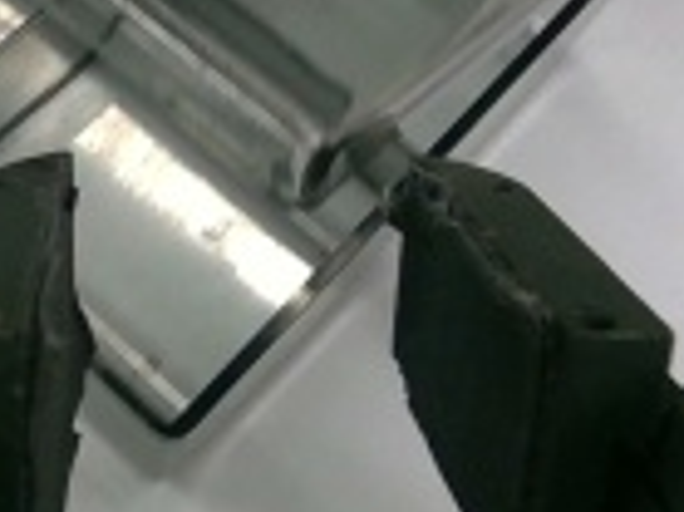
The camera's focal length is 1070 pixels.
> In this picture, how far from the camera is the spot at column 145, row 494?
16.2 centimeters
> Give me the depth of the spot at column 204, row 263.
17.8 centimeters
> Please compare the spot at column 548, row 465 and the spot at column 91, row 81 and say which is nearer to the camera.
the spot at column 548, row 465
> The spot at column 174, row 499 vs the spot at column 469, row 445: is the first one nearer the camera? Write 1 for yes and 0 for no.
0
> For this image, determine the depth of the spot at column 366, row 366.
17.8 centimeters
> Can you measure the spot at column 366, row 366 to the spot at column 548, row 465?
9.9 centimeters
